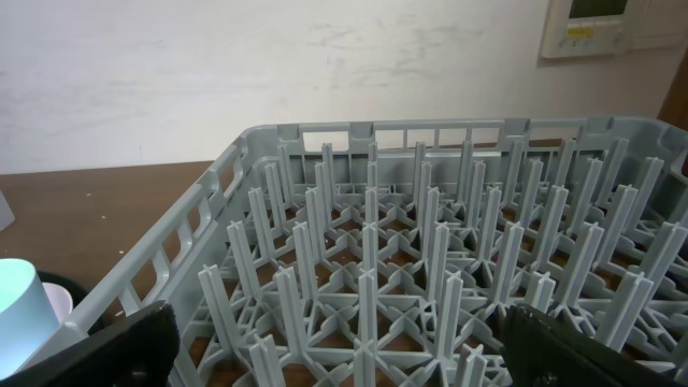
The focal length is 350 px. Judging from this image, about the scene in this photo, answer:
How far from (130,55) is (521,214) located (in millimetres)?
602

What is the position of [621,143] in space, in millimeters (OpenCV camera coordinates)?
(312, -55, 384)

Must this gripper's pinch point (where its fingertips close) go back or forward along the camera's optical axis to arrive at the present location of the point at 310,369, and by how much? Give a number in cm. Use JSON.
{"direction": "forward", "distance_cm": 16.0}

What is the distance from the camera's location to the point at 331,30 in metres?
0.534

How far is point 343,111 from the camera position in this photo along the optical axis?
1.949 ft

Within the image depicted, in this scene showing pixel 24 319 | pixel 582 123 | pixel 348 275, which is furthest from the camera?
pixel 582 123

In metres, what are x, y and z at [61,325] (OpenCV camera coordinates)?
(-0.149, 0.071, 0.185)

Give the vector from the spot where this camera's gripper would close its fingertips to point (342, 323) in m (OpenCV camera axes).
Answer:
(0.001, 0.070, 0.186)

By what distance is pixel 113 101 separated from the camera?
576 millimetres

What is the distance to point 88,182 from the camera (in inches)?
23.10

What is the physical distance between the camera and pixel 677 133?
360 millimetres

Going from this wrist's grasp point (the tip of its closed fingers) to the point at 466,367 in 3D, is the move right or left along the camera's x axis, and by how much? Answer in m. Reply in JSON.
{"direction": "right", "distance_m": 0.060}

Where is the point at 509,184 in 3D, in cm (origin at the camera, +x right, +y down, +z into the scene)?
(21.1, -1.1, 43.6)

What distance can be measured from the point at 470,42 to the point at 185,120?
48.5 centimetres

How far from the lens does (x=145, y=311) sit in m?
0.082

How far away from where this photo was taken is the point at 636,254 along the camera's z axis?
13.21 inches

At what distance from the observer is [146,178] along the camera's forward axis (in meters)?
0.583

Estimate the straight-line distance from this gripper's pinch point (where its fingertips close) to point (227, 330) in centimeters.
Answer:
19.6

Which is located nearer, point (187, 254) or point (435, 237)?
point (435, 237)

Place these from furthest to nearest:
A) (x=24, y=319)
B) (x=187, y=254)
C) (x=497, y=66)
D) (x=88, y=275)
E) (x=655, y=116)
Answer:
(x=655, y=116), (x=497, y=66), (x=88, y=275), (x=187, y=254), (x=24, y=319)

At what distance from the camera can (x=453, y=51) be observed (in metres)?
0.550

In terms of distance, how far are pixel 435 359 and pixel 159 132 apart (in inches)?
22.37

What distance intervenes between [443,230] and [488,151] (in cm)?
24.0

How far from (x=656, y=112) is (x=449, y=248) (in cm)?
53.7

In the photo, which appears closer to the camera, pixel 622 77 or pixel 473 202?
pixel 473 202

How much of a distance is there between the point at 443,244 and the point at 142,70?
0.544 metres
